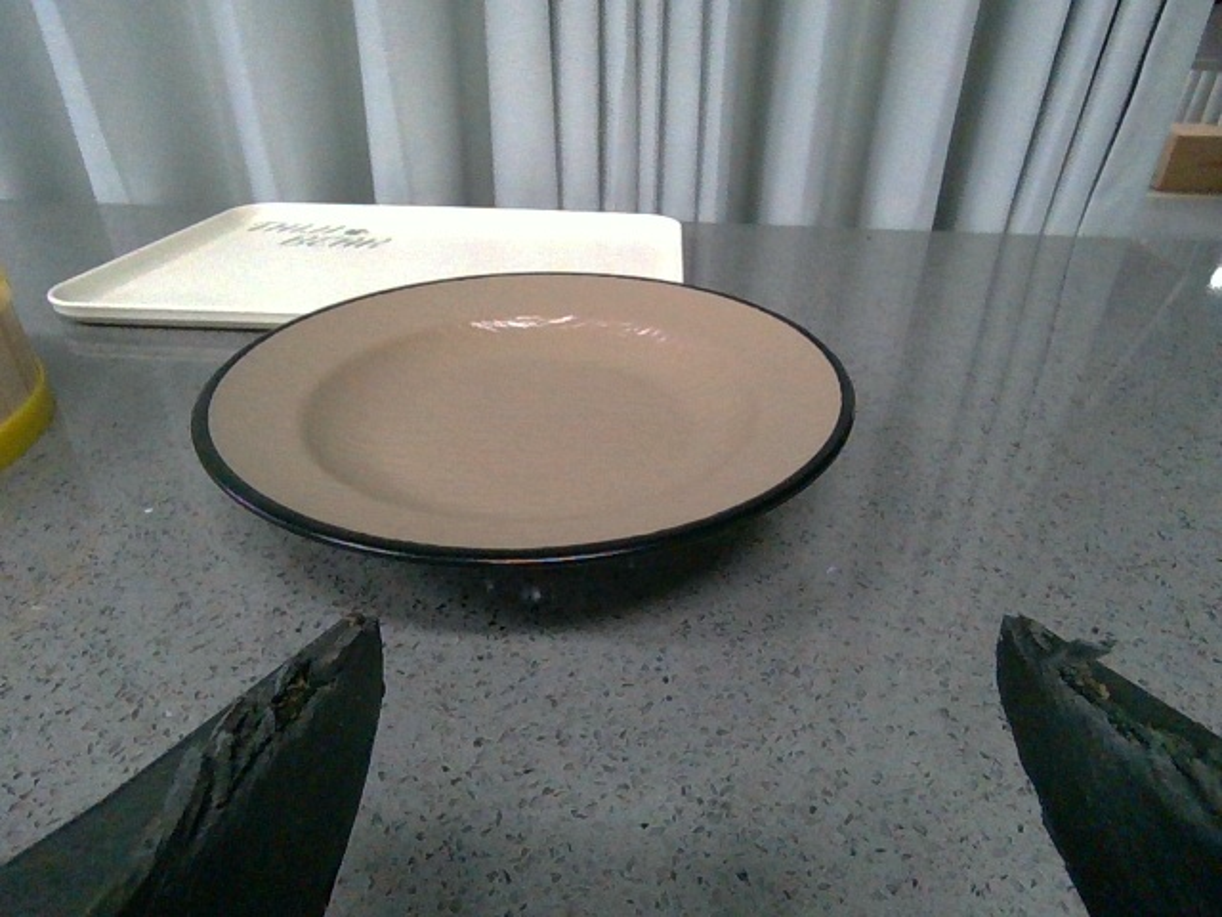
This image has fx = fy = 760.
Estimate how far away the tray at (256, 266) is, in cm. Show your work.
Actual span ~ 41.4 cm
Opposite edges: (74, 278), (679, 237)
Span in the image = sqrt((679 - 74)**2 + (278 - 237)**2) = 606 px
Depth = focal length * actual span / span in the image = 760 * 41.4 / 606 = 51.9 cm
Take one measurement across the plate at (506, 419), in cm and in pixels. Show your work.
Actual span ~ 20.8 cm
Opposite edges: (193, 418), (850, 418)
Span in the image = 850 - 193 = 657 px
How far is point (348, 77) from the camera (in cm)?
67.0
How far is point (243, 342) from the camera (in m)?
0.423
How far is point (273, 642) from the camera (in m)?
0.223
